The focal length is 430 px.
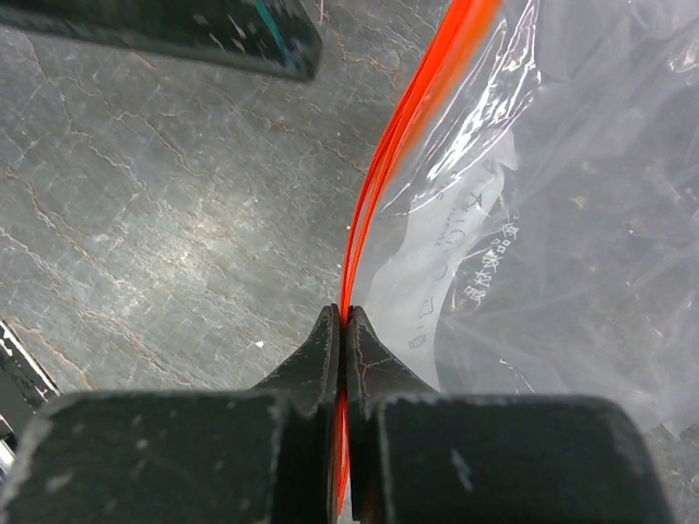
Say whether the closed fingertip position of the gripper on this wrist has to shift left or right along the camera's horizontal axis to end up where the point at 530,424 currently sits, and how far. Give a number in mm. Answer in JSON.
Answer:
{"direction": "right", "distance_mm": 16}

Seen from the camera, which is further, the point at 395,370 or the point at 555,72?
the point at 555,72

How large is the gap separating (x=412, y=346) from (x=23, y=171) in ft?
0.930

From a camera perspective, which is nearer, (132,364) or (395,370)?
(395,370)

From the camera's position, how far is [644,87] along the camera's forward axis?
25.7cm

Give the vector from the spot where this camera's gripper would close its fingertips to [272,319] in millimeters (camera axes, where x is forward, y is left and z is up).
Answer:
(132, 49, -20)

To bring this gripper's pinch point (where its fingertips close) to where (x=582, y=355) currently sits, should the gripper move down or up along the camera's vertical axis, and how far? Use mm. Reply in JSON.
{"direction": "down", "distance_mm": 43}

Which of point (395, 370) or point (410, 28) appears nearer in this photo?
point (395, 370)

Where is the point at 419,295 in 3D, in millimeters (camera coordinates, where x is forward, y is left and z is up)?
(278, -46, -21)

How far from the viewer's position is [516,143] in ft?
0.865

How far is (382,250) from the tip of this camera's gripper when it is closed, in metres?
0.130

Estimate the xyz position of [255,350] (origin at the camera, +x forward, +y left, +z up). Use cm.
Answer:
(28.1, 6.2, -5.8)

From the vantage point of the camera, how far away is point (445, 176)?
269 millimetres

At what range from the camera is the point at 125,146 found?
0.282 metres

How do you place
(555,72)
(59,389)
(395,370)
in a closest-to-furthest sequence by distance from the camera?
(395,370) < (555,72) < (59,389)

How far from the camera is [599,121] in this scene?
25.9 centimetres

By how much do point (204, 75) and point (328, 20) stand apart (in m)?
0.090

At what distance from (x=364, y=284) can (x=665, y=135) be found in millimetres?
206

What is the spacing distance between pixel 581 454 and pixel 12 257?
348mm

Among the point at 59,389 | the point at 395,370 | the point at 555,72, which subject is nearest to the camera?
the point at 395,370

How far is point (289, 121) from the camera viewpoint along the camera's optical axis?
282 mm

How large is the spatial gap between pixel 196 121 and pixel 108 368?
0.174 metres

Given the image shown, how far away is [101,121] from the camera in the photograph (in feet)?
0.925

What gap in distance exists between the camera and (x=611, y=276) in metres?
0.271

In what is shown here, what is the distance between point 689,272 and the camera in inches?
10.52

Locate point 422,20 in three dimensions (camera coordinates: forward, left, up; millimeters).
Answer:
(283, -49, 163)

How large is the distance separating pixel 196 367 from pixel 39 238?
135 mm
